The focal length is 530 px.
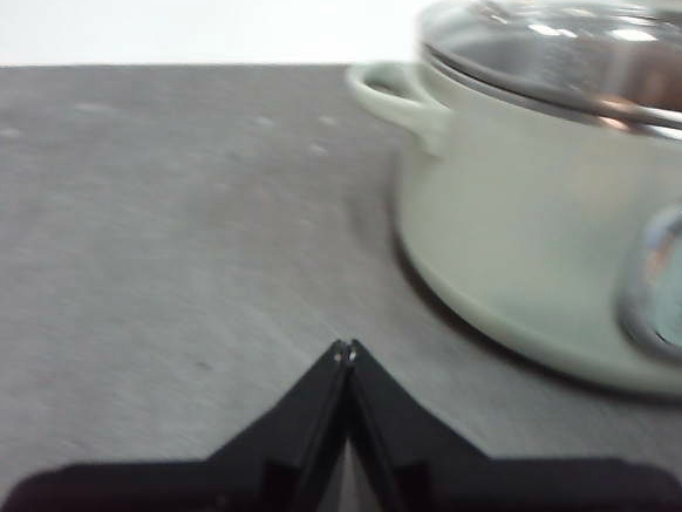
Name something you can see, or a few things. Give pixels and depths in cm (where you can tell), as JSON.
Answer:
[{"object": "side handle", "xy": [396, 91]}, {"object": "pot", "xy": [515, 238], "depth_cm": 22.9}, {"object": "bare counter", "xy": [175, 226], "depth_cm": 37.7}]

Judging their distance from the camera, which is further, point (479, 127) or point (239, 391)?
point (239, 391)

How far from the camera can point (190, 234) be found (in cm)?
36.9

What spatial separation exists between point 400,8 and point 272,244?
0.468m

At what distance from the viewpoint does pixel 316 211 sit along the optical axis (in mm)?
398

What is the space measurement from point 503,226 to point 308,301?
128 millimetres

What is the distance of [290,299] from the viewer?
31.4 centimetres

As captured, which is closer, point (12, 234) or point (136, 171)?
point (12, 234)

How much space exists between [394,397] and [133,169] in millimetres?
408

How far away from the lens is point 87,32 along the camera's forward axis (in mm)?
674

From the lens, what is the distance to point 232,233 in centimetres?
37.1

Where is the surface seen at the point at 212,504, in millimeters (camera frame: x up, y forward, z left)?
(-24, 53, 13)

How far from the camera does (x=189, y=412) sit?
247 mm

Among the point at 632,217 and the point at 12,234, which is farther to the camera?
the point at 12,234

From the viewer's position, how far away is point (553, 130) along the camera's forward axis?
0.200m

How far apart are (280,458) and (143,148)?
1.499 feet

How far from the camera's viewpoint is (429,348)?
283mm

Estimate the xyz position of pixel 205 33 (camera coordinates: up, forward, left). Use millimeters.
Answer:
(287, 687, 174)
